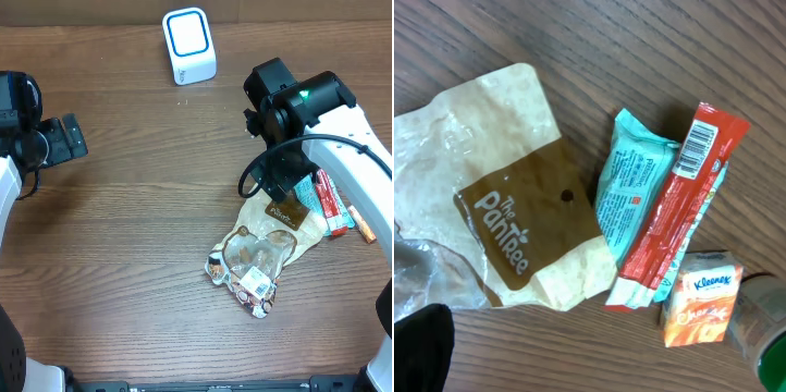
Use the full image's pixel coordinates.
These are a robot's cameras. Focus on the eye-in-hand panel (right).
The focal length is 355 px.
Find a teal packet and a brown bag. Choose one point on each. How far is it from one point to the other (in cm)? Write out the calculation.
Teal packet: pixel (631, 191), depth ~ 21.2 cm
Brown bag: pixel (499, 207), depth ~ 18.6 cm
Offset in the image plane ~ 7.1 cm
Depth offset = 21.2 - 18.6 = 2.6 cm
Distance = sqrt(offset in the image plane**2 + depth offset**2) = sqrt(7.1**2 + 2.6**2) = 7.6 cm
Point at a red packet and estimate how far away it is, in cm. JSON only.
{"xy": [678, 201], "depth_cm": 21.2}
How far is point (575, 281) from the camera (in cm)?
21.7
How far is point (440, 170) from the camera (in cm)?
17.8
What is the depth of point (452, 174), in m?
0.179
